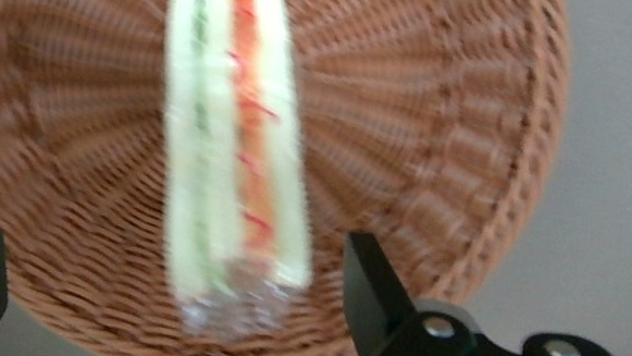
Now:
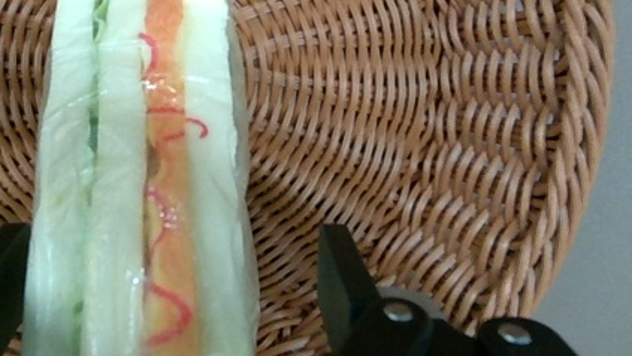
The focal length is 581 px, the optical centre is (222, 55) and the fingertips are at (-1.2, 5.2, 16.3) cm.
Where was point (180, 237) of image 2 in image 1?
[262, 185]
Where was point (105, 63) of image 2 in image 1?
[205, 71]
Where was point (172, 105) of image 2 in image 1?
[252, 101]
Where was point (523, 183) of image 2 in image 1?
[504, 155]
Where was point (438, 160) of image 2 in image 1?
[443, 139]
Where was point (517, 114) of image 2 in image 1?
[500, 105]
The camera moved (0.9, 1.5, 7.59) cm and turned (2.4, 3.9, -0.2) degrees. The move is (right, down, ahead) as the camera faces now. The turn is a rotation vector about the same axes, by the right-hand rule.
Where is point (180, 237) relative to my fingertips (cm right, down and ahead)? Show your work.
In image 1: (262, 185)
Lens distortion: small
Without the rotation = (262, 185) rotated by (-2.4, -3.9, 0.2) degrees = (222, 211)
Parallax in x = 222 - 180 = 42 px
Pixels from centre = 222 - 222 = 0 px
Depth = (focal length · move right - pixels from centre · move ahead) / parallax = (581 · 0.9 - 0 · 7.59) / 42 = (522.9 - 0) / 42 = 522.9 / 42 = 12.4 cm
Right of the camera = (x - centre x) · depth / focal length = (180 - 222) · 12.4 / 581 = -0.9 cm
Down from the camera = (y - centre y) · depth / focal length = (237 - 55) · 12.4 / 581 = 3.9 cm
From the fingertips = (right, down, depth) - fingertips = (-0.9, 3.9, 12.4) - (-1.2, 5.2, 16.3) = (0.3, -1.3, -3.9) cm
If I closed now, would that point be between the fingertips? no
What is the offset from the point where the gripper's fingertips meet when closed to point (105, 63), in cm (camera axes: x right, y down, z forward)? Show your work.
In image 1: (205, 71)
Lens distortion: small
Without the rotation = (205, 71) rotated by (-2.4, -3.9, 0.2) degrees = (165, 95)
Parallax in x = 165 - 105 = 60 px
Pixels from centre = 165 - 222 = -57 px
Depth = (focal length · move right - pixels from centre · move ahead) / parallax = (581 · 0.9 - (-57) · 7.59) / 60 = (522.9 - (-432.63)) / 60 = 955.53 / 60 = 15.9 cm
Right of the camera = (x - centre x) · depth / focal length = (105 - 222) · 15.9 / 581 = -3.2 cm
Down from the camera = (y - centre y) · depth / focal length = (63 - 55) · 15.9 / 581 = 0.2 cm
From the fingertips = (right, down, depth) - fingertips = (-3.2, 0.2, 15.9) - (-1.2, 5.2, 16.3) = (-2.0, -5.0, -0.4) cm
If I closed now, would that point be between the fingertips? no
